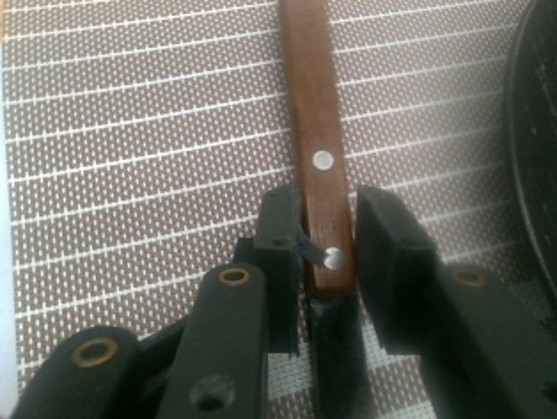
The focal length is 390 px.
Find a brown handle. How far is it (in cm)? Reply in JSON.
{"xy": [307, 45], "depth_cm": 10.7}
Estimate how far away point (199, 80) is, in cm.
12.5
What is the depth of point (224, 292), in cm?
6.7
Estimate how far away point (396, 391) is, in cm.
9.8
